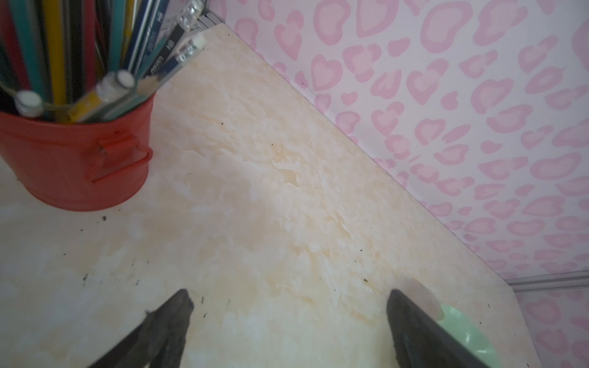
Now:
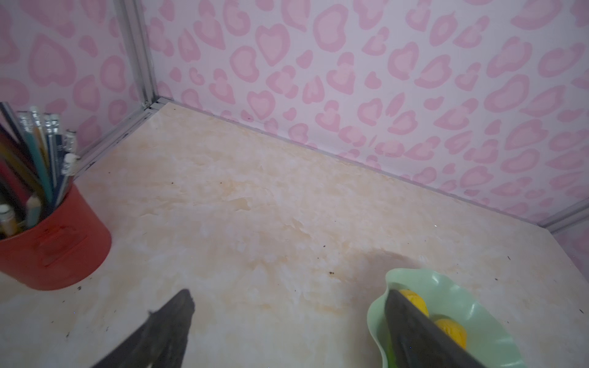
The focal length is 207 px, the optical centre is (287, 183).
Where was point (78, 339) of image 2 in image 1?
[99, 288]
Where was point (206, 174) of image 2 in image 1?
[257, 127]
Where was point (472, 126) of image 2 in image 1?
[508, 181]
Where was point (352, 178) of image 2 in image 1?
[385, 188]
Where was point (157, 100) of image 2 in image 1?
[207, 14]
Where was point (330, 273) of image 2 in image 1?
[365, 280]
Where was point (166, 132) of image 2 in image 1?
[218, 58]
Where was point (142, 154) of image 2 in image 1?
[190, 73]
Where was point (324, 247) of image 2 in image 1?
[361, 251]
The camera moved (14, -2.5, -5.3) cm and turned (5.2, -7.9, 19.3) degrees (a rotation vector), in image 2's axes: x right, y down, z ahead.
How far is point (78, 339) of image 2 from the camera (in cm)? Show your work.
Same point in image 1: (99, 288)
Lens distortion: small, but non-square pixels can throw off triangulation
Depth by eye ≈ 22.9 cm
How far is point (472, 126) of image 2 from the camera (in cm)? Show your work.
Same point in image 1: (508, 181)
Lens distortion: small
Corrected for the turn = (508, 181) rotated by (-5.2, 7.9, -19.3) degrees = (562, 110)
Disparity in x = 562 − 472 = 90 px
Pixels from centre = 562 − 287 = 275 px
Depth = (focal length × move right − pixels from centre × move ahead) ÷ disparity = (207 × 14 − 275 × (-5.3)) ÷ 90 = (2898 − (-1457.5)) ÷ 90 = 4355.5 ÷ 90 = 48.4 cm
